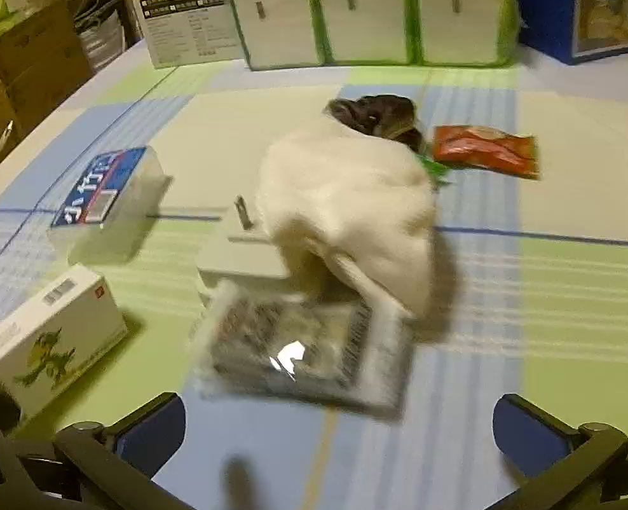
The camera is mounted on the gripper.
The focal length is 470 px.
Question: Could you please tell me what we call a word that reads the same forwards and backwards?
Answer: A palindrome

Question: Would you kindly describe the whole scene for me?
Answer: Several small items sit on a table with a colourful covering, including a bundle of cream cloth, a clear plastic packet, a small carton and a transparent container. Boxes stand along the far edge, and the dark jaws of a gripper show at the bottom corners.

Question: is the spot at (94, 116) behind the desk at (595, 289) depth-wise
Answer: yes

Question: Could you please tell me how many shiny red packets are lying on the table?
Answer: One red packet

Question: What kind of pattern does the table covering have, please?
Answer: Checks and stripes

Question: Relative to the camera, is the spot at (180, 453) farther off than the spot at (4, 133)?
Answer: no

